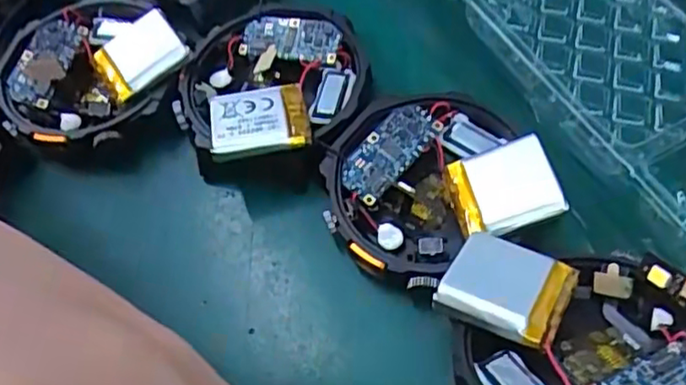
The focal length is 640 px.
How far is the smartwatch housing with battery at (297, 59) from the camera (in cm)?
16.7
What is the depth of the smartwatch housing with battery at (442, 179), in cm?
14.6
